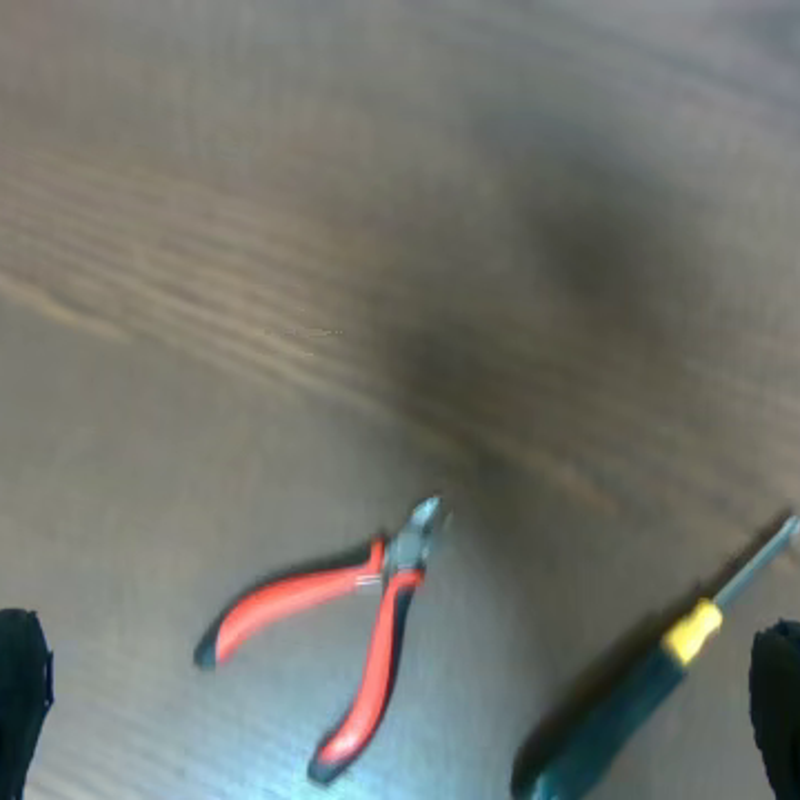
Would nudging the pliers at 385,565 leftward in the camera's view give it more room from the screwdriver at 587,741?
=> yes
In a left-right mirrored copy of the photo, which side of the pliers at 385,565 is the screwdriver at 587,741 on, left or right?
=> left
